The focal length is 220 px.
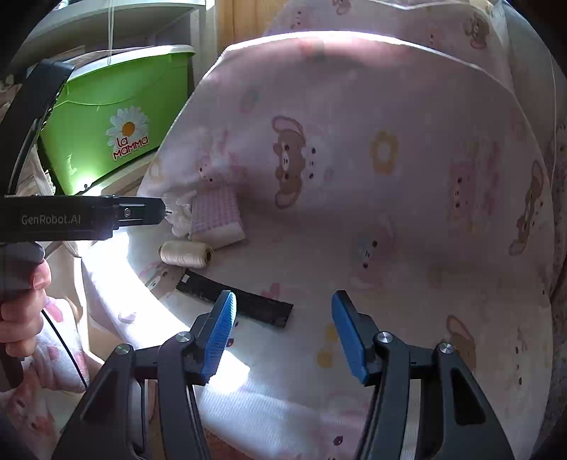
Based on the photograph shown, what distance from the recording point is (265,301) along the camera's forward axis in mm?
162

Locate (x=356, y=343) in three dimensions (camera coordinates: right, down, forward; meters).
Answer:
(0.029, 0.041, 0.074)

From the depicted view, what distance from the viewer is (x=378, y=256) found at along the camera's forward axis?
19.5 cm

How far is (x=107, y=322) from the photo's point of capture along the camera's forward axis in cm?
14.7

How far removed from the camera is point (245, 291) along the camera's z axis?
6.81 inches

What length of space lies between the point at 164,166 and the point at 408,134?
0.859ft

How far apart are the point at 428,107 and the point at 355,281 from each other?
0.16 metres

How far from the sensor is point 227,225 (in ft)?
0.65

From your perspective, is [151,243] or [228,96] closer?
[228,96]

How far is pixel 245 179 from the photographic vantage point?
239 millimetres

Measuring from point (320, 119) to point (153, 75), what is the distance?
0.46 meters

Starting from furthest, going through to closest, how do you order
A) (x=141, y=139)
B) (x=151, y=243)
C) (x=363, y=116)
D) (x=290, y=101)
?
(x=141, y=139) > (x=151, y=243) > (x=290, y=101) > (x=363, y=116)

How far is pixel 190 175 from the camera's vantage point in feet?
0.78

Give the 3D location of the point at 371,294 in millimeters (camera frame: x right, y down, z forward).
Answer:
(73, 46, 166)

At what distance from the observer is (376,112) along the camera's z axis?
0.468 ft

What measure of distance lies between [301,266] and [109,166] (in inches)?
18.91

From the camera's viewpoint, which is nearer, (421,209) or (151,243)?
(421,209)

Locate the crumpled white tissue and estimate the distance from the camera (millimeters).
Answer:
(179, 218), 229 millimeters
